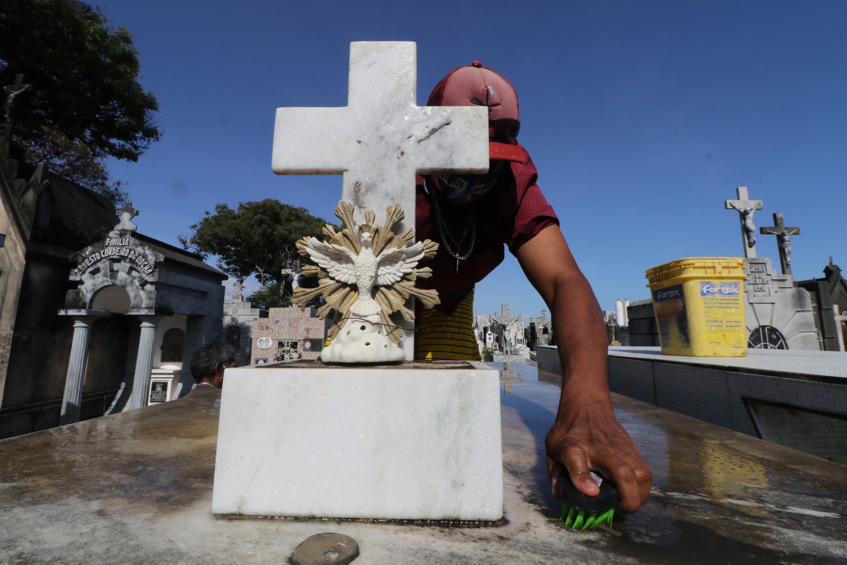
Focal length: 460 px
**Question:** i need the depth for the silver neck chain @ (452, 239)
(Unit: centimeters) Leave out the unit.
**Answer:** 91.6

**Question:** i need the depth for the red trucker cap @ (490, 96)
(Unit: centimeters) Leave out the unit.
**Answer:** 78.7

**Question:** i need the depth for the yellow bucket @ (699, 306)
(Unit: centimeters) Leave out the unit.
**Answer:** 150.2

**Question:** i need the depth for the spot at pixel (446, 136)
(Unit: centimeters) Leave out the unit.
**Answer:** 71.7

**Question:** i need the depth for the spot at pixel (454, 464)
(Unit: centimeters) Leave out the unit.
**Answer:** 55.1

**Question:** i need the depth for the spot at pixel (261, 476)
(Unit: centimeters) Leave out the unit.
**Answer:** 55.7

